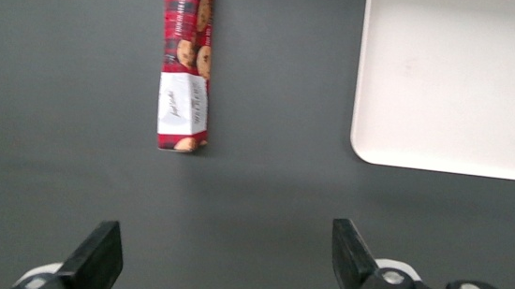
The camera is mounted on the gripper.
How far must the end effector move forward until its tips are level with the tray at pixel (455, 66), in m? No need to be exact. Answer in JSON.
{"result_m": 0.33}
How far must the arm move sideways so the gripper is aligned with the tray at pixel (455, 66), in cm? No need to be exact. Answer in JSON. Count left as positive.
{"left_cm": -28}
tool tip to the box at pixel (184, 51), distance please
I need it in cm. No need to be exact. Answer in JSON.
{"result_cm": 27}
